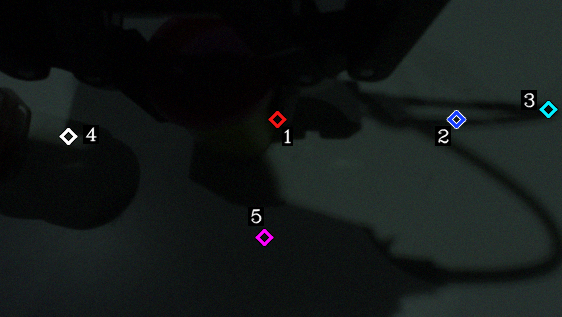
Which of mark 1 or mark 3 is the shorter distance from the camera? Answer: Mark 1.
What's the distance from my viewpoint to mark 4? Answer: Roughly 195 mm.
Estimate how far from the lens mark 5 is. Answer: Roughly 170 mm.
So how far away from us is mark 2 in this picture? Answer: Roughly 186 mm.
